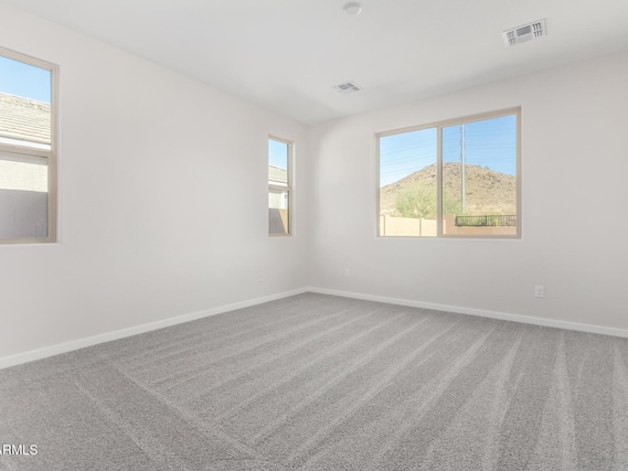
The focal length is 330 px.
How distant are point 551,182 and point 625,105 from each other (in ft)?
2.94

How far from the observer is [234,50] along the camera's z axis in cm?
315

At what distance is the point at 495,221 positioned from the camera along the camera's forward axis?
3927 mm

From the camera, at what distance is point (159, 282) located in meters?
3.47

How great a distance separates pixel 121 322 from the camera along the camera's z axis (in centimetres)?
316

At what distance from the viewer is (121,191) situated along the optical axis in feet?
10.3

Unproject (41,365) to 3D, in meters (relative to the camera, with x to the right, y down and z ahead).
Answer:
(-2.10, 1.00, 2.49)

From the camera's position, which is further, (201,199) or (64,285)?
(201,199)

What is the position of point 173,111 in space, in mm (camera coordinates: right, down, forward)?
(-1550, -1365, 3586)

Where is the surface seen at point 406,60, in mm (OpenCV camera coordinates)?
(948, -1801, 3347)

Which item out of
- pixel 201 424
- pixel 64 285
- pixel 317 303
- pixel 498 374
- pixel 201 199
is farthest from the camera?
pixel 317 303

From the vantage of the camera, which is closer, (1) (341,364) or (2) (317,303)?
(1) (341,364)

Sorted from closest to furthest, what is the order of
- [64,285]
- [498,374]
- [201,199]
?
[498,374] < [64,285] < [201,199]

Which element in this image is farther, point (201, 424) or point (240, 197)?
point (240, 197)

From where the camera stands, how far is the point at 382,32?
2.87 metres

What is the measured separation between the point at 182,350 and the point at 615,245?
13.8 ft

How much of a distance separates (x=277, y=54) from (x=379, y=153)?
2.20m

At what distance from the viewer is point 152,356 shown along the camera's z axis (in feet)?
8.73

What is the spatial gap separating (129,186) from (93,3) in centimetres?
149

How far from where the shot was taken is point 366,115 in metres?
4.89

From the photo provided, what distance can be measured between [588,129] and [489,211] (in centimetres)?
121

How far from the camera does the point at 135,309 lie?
3.27 metres

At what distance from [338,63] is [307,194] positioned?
7.81 feet
